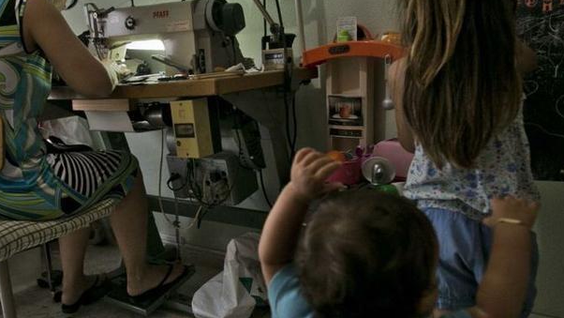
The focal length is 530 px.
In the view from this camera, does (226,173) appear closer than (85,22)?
Yes

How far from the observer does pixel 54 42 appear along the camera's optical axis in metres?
1.43

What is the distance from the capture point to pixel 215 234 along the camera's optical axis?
8.17 feet

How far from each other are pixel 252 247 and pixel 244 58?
0.70 metres

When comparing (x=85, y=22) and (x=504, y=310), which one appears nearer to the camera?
(x=504, y=310)

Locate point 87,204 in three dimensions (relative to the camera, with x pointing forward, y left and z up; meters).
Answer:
(1.53, 0.56, -0.13)

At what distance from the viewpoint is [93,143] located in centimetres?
267

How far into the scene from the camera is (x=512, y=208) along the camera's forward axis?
2.19 feet

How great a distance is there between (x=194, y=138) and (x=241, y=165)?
20.1 inches

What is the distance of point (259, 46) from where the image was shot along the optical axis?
2155mm

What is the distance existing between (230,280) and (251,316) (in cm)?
14

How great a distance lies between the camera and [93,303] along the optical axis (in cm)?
207

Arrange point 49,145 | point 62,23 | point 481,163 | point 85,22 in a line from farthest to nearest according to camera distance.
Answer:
point 85,22, point 49,145, point 62,23, point 481,163

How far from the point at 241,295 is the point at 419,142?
37.6 inches

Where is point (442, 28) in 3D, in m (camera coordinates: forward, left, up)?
(0.90, -0.27, 0.22)

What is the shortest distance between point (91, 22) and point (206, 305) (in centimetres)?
110

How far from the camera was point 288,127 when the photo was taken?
206 cm

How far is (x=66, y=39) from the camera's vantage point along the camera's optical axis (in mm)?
1439

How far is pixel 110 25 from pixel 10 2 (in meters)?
0.52

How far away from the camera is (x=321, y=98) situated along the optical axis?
2.02 metres

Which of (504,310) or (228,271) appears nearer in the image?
(504,310)

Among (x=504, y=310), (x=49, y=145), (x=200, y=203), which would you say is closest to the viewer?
(x=504, y=310)

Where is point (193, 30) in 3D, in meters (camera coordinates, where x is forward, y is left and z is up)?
(1.77, 0.29, 0.42)
